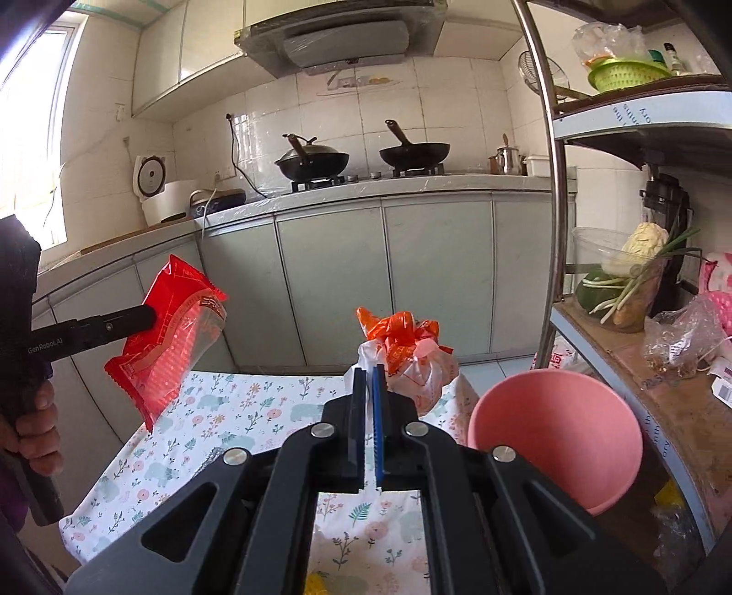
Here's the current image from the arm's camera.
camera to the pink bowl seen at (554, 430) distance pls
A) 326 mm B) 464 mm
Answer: A
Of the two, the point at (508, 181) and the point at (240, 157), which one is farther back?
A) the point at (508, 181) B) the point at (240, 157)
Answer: B
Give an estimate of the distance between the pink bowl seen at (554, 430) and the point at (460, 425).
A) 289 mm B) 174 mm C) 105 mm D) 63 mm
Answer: B
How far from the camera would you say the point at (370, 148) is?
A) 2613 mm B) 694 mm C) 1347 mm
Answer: C
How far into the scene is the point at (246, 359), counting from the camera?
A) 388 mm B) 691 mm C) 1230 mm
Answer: C
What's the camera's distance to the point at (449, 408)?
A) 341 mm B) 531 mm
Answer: A
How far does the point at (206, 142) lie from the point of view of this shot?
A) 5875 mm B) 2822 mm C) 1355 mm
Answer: C
